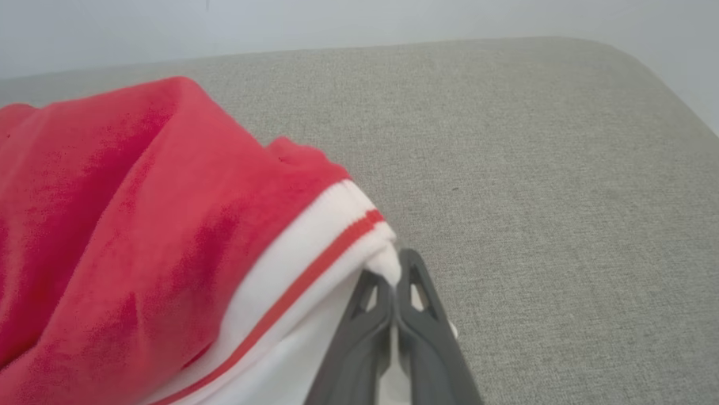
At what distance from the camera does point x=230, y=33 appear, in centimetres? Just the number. 51.3
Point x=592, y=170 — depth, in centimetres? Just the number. 22.8
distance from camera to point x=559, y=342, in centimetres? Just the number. 16.0
